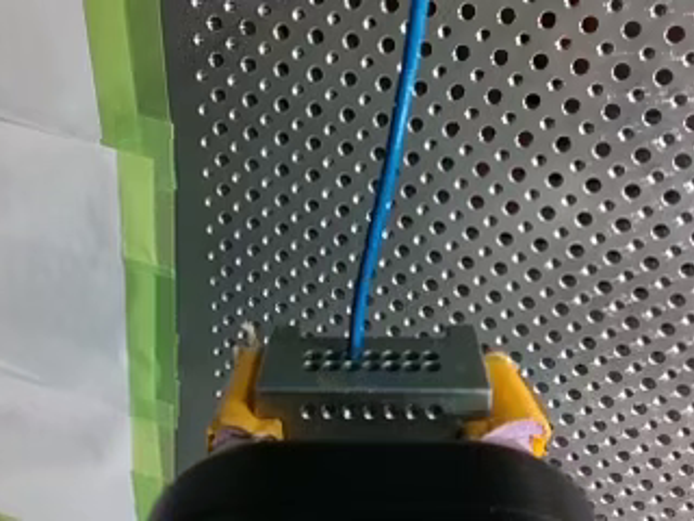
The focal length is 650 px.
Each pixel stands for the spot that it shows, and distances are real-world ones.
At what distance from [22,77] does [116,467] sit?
34.1 cm

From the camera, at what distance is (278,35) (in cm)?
36.8

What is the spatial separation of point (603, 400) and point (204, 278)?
0.918 feet

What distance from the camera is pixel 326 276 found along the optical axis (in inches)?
17.09

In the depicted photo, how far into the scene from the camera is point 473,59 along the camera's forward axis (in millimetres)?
344

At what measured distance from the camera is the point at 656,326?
14.99 inches

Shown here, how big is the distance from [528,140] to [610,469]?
0.235 m

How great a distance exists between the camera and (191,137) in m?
0.412

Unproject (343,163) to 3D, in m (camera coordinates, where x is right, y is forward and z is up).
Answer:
(-0.002, 0.391, 0.058)

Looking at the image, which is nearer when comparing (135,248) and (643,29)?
(643,29)

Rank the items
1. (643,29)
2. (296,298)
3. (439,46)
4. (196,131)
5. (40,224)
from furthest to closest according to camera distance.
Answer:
1. (40,224)
2. (296,298)
3. (196,131)
4. (439,46)
5. (643,29)

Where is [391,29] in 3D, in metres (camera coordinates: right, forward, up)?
(0.024, 0.349, 0.122)

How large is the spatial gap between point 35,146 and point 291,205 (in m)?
0.186

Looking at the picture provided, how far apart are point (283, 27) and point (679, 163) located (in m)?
0.225

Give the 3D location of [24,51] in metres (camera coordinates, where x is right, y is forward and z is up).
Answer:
(-0.202, 0.420, 0.131)

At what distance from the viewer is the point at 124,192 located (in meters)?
0.447

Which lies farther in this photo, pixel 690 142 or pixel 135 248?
pixel 135 248

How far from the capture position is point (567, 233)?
1.222 ft

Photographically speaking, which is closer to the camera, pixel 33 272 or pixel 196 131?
pixel 196 131

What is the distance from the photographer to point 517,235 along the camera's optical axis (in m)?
0.380

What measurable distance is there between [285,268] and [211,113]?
0.354 feet

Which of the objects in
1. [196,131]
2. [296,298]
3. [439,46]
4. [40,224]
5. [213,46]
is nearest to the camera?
[439,46]

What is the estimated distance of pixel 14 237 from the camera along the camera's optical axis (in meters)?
0.504
